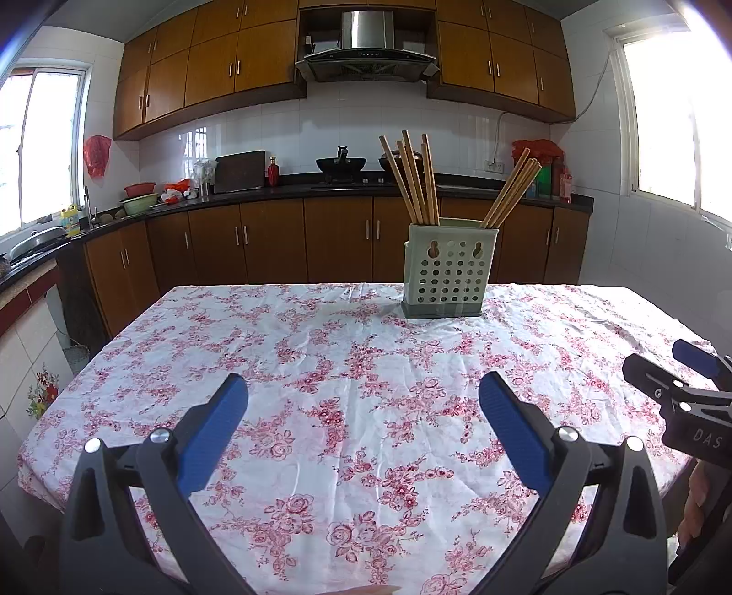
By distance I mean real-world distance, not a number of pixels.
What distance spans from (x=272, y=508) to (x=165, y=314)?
41.5 centimetres

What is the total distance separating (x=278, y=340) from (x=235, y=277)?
142.5 cm

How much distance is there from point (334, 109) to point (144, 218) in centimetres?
153.3

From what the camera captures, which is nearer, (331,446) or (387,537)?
(387,537)

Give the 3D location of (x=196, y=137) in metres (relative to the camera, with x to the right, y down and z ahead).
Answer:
(-1.363, -1.316, 1.709)

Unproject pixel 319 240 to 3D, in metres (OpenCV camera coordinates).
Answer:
(-0.252, -0.321, 1.530)

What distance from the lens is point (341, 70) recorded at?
1394 mm

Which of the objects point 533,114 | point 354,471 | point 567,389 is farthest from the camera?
point 533,114

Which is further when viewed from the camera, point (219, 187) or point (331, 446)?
point (219, 187)

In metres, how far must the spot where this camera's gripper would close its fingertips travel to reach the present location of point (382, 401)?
0.15

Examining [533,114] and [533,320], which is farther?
[533,114]

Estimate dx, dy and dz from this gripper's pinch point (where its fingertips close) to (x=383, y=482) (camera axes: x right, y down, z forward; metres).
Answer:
(0.015, 0.106, 0.052)

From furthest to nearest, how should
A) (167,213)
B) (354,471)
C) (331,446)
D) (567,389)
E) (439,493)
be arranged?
(167,213) > (567,389) > (331,446) > (354,471) > (439,493)

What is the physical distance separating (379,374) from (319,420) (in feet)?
0.30

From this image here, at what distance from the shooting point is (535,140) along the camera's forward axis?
166.9cm

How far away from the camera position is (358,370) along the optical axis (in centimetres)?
31.0

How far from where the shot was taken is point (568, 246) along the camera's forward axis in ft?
5.06

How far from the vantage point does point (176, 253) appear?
152.2 cm

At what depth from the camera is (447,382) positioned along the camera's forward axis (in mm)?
289

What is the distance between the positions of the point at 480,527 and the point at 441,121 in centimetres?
223.7

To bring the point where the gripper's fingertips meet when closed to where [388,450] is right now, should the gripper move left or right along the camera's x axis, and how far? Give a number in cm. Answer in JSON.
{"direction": "right", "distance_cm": 2.0}

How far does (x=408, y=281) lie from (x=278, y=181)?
5.913 ft

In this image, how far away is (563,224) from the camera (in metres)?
1.48

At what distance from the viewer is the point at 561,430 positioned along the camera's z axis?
0.211 ft

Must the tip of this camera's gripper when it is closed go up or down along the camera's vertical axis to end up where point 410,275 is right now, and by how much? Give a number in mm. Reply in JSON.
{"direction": "up", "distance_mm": 68}

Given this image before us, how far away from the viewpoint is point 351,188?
1419 mm

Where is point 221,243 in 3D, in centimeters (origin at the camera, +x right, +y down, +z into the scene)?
(-85.9, -33.3, 151.0)
